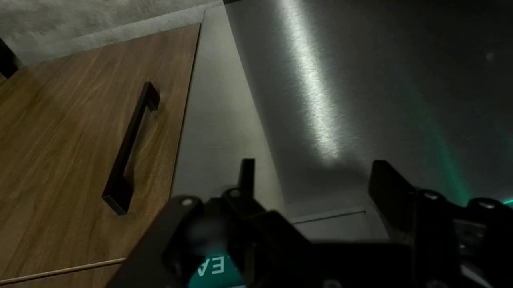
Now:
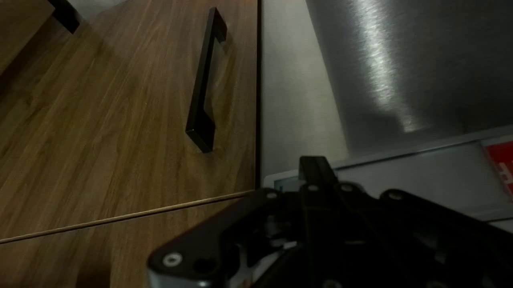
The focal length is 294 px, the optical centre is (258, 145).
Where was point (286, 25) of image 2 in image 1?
[207, 106]
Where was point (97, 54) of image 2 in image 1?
[30, 105]
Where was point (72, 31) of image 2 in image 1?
[7, 76]
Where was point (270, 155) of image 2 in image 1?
hidden
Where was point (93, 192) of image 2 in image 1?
[0, 251]
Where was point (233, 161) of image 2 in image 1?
[144, 224]
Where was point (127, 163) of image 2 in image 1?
[42, 221]
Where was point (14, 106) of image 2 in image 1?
out of view
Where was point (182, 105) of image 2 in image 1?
[107, 167]
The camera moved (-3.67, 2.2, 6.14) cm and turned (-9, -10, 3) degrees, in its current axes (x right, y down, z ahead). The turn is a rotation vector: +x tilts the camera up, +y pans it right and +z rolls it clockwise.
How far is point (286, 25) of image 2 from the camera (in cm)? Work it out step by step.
In image 1: (207, 106)
Lens distortion: small
Without the rotation = (207, 106) rotated by (9, 10, -3) degrees = (255, 60)
Disparity in y = 60 − 25 = 35 px
Pixels from centre = 60 − 145 = -85 px
Depth = (focal length × move down − pixels from centre × move ahead) ÷ disparity = (294 × 2.2 − (-85) × 6.14) ÷ 35 = (646.8 − (-521.9)) ÷ 35 = 1168.7 ÷ 35 = 33.4 cm
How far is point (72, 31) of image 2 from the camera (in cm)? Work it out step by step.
In image 1: (7, 76)
Lens distortion: small
Without the rotation = (7, 76) rotated by (9, 10, -3) degrees = (73, 48)
Disparity in y = 48 − 31 = 17 px
Pixels from centre = 48 − 145 = -97 px
Depth = (focal length × move down − pixels from centre × move ahead) ÷ disparity = (294 × 2.2 − (-97) × 6.14) ÷ 17 = (646.8 − (-595.58)) ÷ 17 = 1242.38 ÷ 17 = 73.1 cm
